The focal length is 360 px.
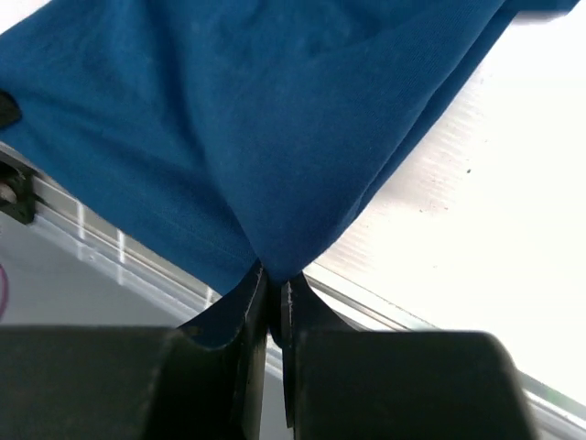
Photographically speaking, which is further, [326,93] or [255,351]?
[326,93]

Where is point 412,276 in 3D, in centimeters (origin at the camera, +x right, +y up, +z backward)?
(7.7, -3.3, -23.3)

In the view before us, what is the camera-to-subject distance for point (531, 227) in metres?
0.192

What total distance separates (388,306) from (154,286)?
0.736ft

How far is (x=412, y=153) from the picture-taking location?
200 millimetres

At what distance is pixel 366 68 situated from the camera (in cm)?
15.7

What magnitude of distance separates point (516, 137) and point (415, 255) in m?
0.087

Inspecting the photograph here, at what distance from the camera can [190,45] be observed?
18.2cm

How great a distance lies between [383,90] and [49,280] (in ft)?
1.481

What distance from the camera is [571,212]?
18.1 cm

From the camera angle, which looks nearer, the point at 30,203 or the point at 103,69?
the point at 103,69

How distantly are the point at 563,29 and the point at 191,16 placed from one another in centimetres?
17.2

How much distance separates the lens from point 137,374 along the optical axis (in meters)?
0.036

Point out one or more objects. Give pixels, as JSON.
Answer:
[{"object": "cloth", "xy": [256, 128]}]

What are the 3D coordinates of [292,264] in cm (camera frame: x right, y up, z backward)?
(0.0, -1.4, -12.8)

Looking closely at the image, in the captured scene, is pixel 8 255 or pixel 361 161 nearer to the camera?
pixel 361 161

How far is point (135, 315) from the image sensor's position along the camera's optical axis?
0.391 m

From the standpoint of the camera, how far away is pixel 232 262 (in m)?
0.151
